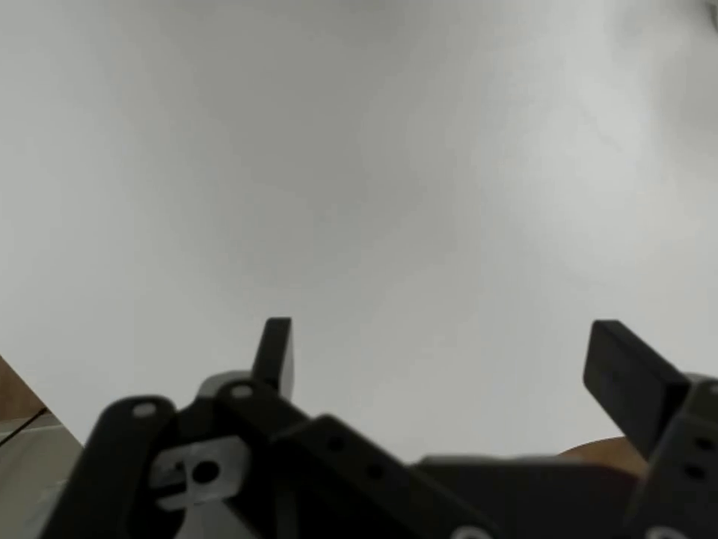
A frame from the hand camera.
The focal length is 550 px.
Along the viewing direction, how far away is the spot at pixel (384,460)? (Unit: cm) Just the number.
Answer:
8.8
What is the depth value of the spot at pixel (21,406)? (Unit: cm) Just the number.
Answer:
196.1
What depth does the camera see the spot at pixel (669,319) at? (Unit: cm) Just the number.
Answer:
44.3
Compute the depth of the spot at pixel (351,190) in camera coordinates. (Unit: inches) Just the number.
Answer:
15.3
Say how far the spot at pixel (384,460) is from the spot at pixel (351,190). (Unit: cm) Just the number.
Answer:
31.2
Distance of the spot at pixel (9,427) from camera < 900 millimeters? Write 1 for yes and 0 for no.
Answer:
0
